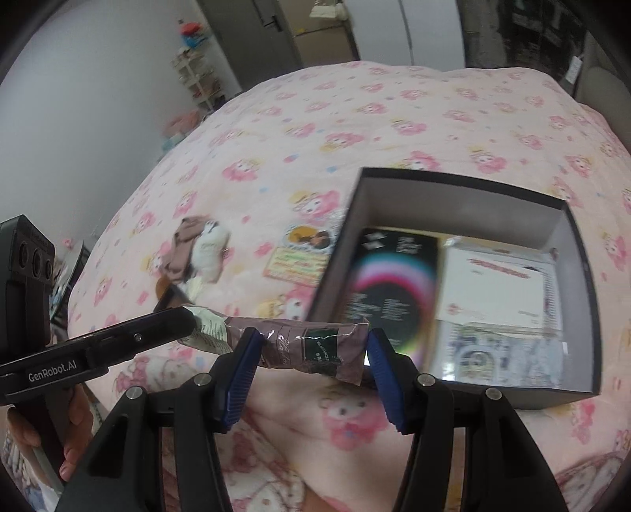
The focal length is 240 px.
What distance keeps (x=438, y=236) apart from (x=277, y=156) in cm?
40.5

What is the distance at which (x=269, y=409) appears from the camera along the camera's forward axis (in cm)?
24.6

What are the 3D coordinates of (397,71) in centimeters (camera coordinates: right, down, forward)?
(33.8, -79.0, 68.4)

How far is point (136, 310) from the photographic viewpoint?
0.390 meters

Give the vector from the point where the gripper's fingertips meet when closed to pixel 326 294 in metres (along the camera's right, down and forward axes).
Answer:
(0.012, -0.014, 0.098)

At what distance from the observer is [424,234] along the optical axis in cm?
30.9

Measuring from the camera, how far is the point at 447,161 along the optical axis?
0.383 m

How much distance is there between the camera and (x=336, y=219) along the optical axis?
37.9 centimetres

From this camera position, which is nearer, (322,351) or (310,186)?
(322,351)

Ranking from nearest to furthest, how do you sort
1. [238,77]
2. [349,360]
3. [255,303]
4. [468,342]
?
[349,360] < [468,342] < [255,303] < [238,77]

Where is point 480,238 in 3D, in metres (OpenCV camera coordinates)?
(0.243, -0.046, 0.289)

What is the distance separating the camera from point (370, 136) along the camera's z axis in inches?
18.91

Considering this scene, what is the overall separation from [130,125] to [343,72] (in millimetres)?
1775

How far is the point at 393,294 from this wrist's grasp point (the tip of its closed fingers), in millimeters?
153

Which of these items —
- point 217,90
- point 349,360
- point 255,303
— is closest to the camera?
point 349,360

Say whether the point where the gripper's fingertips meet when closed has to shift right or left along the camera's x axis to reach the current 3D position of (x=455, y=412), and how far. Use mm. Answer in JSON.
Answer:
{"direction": "right", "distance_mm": 46}

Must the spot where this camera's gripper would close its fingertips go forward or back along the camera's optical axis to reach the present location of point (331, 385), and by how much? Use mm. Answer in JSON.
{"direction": "forward", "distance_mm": 112}

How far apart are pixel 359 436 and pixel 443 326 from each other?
0.141m

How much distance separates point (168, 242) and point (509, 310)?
0.597m

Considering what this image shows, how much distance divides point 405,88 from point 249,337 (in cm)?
85.3

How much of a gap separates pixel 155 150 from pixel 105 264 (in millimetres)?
1725

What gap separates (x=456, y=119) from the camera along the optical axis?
0.450 m

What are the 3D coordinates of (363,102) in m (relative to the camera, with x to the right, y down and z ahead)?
(0.151, -0.501, 0.590)

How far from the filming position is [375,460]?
0.595ft

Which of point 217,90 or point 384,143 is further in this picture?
point 217,90

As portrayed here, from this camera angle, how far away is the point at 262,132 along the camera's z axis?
597 millimetres

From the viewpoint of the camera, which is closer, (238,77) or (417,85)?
(417,85)
